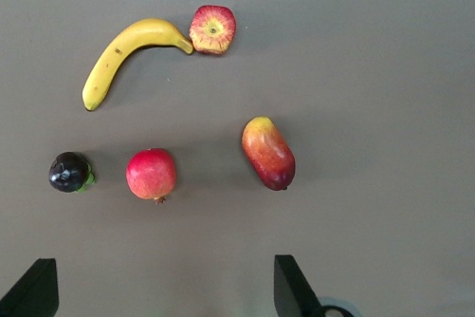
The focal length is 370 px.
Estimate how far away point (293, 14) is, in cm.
55.4
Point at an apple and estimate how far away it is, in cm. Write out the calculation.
Pixel: (212, 27)
Endpoints: (206, 53), (218, 6)
Apparent span = sqrt((218 - 206)^2 + (53 - 6)^2) = 49 px
Actual span ≈ 6.5 cm
Depth = focal length * actual span / apparent span = 370 * 6.5 / 49 = 49.1 cm
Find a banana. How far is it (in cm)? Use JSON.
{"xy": [149, 31], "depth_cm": 52.7}
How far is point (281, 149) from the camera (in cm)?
55.4
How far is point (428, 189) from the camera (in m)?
0.614
